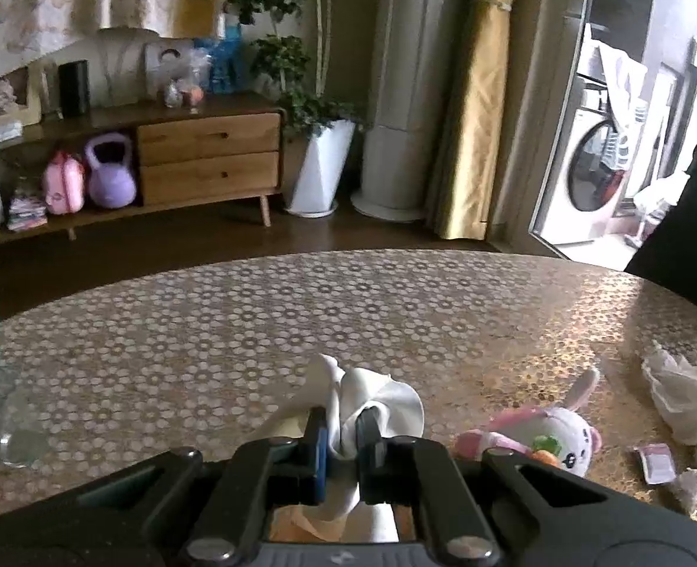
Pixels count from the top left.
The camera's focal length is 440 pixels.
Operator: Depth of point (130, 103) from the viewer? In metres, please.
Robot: It's roughly 1.452 m from the lens.
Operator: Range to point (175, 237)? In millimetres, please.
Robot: The camera is 1523 mm from point (175, 237).
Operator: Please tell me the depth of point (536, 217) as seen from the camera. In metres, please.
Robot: Approximately 1.714 m.
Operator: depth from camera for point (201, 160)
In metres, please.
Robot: I'd say 1.420 m.
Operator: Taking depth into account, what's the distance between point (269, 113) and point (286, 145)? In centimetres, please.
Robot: About 15.4 cm, straight-line.
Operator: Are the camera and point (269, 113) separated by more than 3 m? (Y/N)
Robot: N
